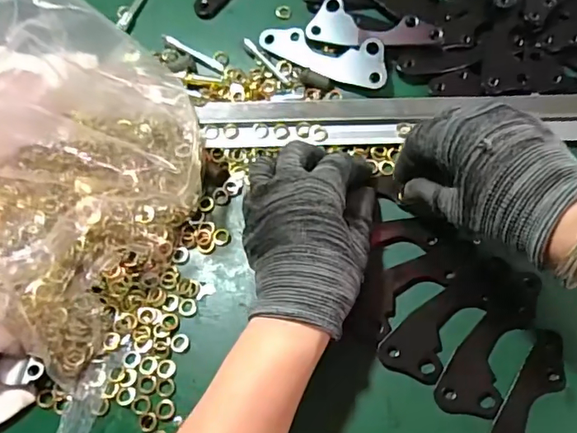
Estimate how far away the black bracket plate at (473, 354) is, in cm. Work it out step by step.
Opposite edges: (516, 272), (461, 414)
True size ≈ 10.2 cm
Apparent size = √((516 - 461)² + (414 - 272)²) = 152 px
Focal length ≈ 500 px
Depth = focal length × true size / apparent size = 500 × 10.2 / 152 = 33.6 cm
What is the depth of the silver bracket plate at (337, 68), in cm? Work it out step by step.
Opposite edges: (259, 46), (385, 63)
True size ≈ 10.3 cm
Apparent size = √((385 - 259)² + (63 - 46)²) = 127 px
Depth = focal length × true size / apparent size = 500 × 10.3 / 127 = 40.6 cm
